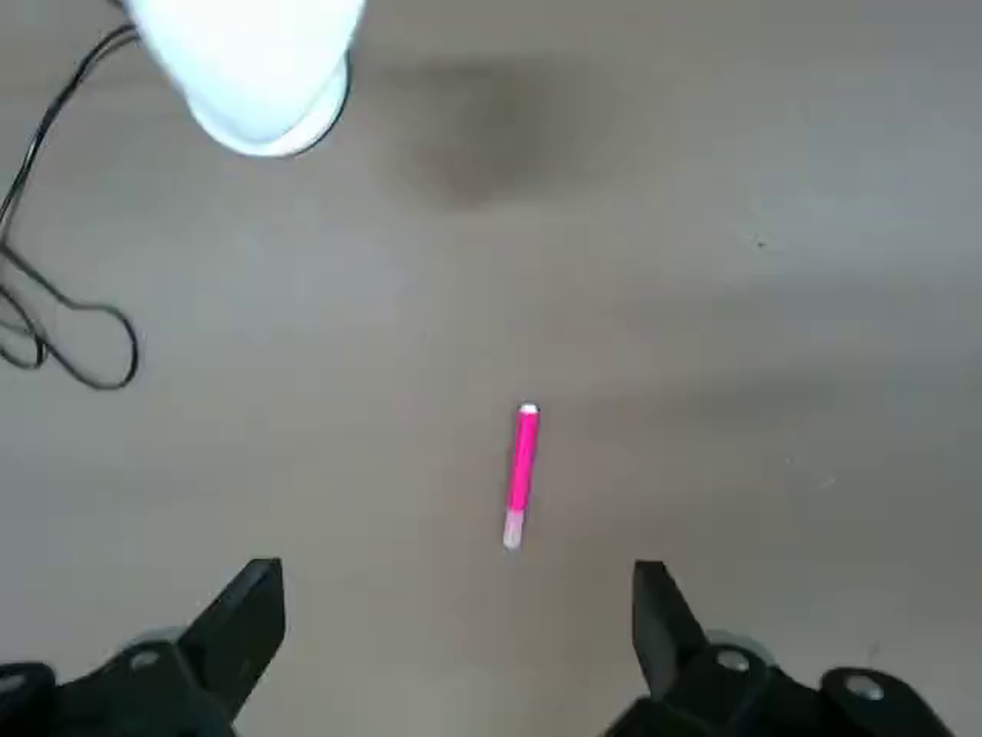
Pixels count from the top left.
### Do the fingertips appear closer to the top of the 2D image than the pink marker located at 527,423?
No.

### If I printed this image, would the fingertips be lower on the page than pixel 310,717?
No.

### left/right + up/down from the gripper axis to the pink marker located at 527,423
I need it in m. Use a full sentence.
The sideways and vertical offset from the gripper's axis to the pink marker located at 527,423 is 0.031 m to the right and 0.036 m down.

